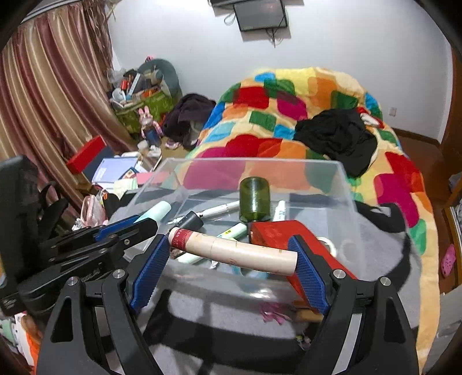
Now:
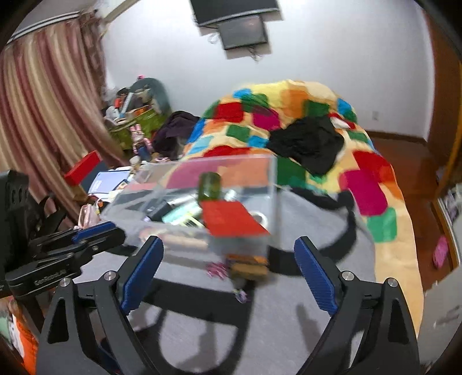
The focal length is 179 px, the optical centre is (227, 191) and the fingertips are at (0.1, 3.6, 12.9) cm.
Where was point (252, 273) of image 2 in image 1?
[320, 319]
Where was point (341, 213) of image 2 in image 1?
[399, 237]
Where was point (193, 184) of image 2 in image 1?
[221, 184]
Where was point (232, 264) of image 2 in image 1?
[295, 308]
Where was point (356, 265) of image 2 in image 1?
[408, 294]
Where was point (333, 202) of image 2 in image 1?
[387, 219]
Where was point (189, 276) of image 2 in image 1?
[234, 319]
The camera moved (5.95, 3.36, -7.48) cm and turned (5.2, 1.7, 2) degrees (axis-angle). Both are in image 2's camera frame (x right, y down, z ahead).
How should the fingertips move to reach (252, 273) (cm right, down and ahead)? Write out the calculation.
In image 1: (320, 319)
Lens distortion: too large to triangulate
Depth by eye ≈ 18.1 cm
Right of the camera ≈ 2.8 cm
Down from the camera ≈ 9.0 cm
From the fingertips = (right, down, depth) − fingertips = (2.8, 9.0, 18.1) − (0.1, 3.6, 12.9) = (2.7, 5.4, 5.2) cm
Between the fingers? no
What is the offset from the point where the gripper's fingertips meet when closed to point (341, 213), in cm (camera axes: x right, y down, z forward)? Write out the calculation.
In image 1: (399, 237)
Lens distortion: too large to triangulate
Depth by eye ≈ 22.9 cm
Right of the camera ≈ 17.3 cm
Down from the camera ≈ 3.3 cm
From the fingertips = (right, down, depth) − fingertips = (17.3, 3.3, 22.9) − (0.1, 3.6, 12.9) = (17.2, -0.3, 10.0) cm
Between the fingers? no
